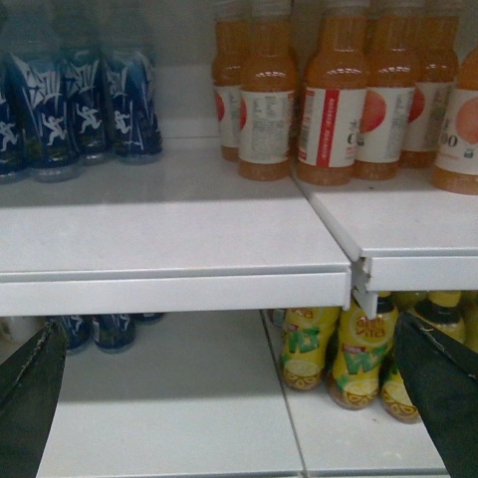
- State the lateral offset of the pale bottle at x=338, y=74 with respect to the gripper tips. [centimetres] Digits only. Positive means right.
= +14.5
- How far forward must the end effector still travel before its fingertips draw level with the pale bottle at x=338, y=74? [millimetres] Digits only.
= 367
